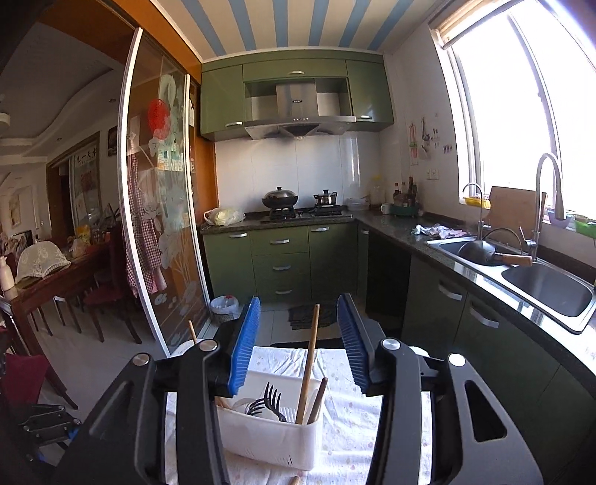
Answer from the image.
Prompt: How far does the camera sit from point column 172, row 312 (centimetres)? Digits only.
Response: 126.0

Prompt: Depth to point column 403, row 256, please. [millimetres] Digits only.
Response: 1020

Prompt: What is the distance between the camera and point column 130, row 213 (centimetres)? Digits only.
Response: 92.7

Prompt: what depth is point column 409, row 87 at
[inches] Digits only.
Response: 55.9

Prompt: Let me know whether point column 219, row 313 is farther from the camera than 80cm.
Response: yep

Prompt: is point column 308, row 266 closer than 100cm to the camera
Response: nope

